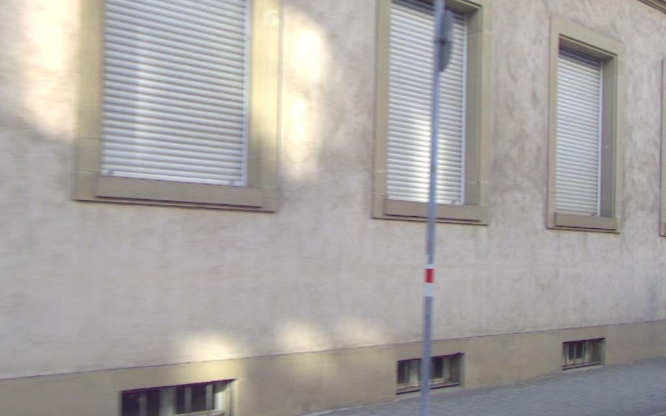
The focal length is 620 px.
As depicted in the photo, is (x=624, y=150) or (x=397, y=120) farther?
(x=624, y=150)

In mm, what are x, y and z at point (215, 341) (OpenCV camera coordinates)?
(-933, 1007, 4793)

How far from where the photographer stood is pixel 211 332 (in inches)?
188

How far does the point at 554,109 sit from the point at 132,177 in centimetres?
565

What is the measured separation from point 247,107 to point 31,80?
1798mm

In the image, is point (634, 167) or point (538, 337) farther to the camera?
point (634, 167)

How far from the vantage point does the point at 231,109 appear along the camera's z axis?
16.9 ft

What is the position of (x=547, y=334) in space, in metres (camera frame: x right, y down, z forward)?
(2.51, 1.45, 7.79)

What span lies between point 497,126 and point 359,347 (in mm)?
2975

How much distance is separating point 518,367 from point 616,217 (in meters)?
2.72

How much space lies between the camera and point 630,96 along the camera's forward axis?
9206mm

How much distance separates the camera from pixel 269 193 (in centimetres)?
516

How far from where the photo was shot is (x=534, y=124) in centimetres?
772

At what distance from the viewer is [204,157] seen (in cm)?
499

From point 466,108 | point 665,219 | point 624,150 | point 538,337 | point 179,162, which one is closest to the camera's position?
point 179,162

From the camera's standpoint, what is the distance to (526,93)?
7.61 metres

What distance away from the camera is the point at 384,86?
6047mm

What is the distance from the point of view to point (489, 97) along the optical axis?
23.3ft

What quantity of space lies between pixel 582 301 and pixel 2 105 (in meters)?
7.18

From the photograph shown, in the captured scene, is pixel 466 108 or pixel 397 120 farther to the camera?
pixel 466 108

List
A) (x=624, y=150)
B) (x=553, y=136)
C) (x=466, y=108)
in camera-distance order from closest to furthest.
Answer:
1. (x=466, y=108)
2. (x=553, y=136)
3. (x=624, y=150)

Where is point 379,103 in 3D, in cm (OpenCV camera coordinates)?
(41, -93, 598)

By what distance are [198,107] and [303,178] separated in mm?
1084
